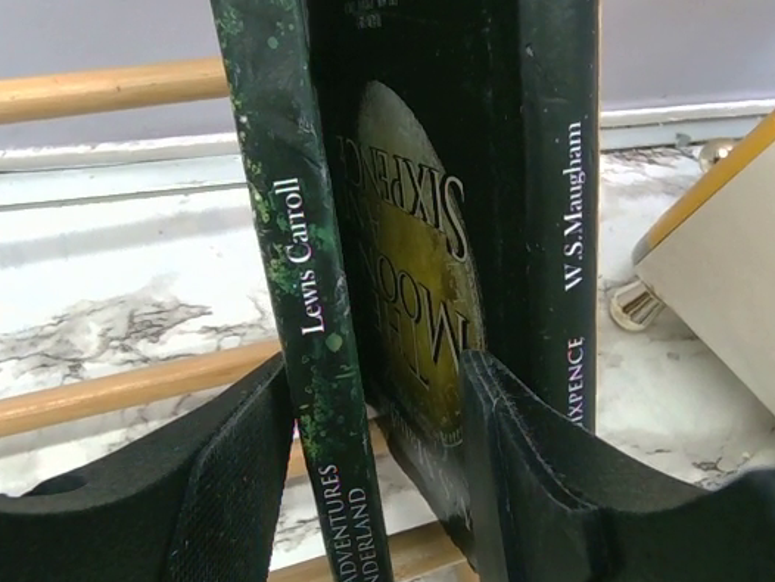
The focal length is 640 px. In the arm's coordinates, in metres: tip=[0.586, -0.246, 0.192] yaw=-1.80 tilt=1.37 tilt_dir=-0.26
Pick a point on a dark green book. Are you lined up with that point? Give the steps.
Dark green book: at (305, 298)
Spot straight below the gripper: (328, 492)
Offset right in the image: about -0.019 m
Offset up in the image: about -0.002 m
Image right, in the arm's axes = (cos(yaw), sin(yaw)) = (cos(-1.80), sin(-1.80)) = (-0.227, -0.974)
Image up, in the arm's axes = (-sin(yaw), cos(yaw)) = (0.974, -0.227)
Move = offset right * image right + offset up * image up = -0.019 * (-0.227, -0.974) + (-0.002) * (0.974, -0.227) = (0.002, 0.019) m
Target = tip + move = (0.586, -0.246) + (0.002, 0.019) = (0.588, -0.227) m
Distance to move = sqrt(0.002^2 + 0.019^2) = 0.019 m
Lined up (within 0.02 m)? 0.019 < 0.02, so yes
